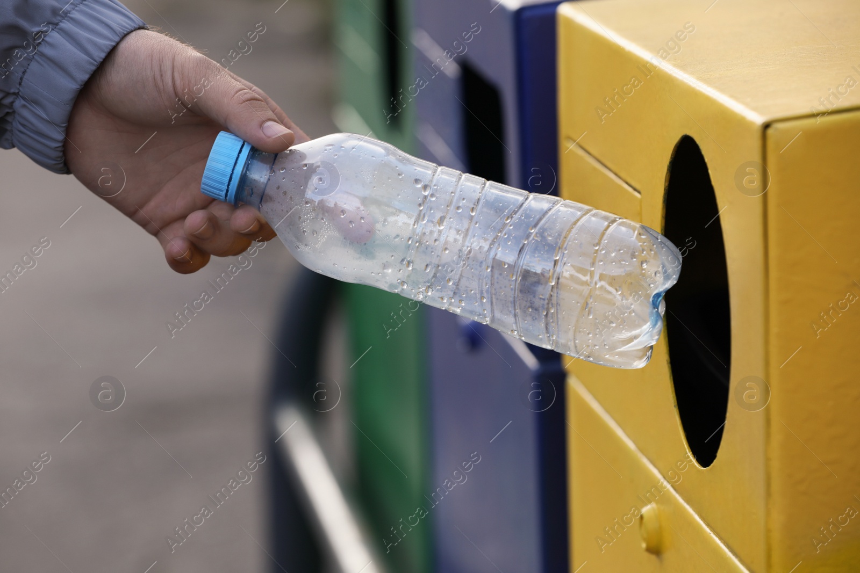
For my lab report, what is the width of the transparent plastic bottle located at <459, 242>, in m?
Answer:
0.066m
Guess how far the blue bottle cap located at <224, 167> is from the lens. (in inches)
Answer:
23.0in
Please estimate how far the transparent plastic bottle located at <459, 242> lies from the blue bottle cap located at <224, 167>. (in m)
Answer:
0.154m
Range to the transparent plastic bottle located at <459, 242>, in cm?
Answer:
69.4cm
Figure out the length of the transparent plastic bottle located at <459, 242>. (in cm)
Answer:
23.4cm
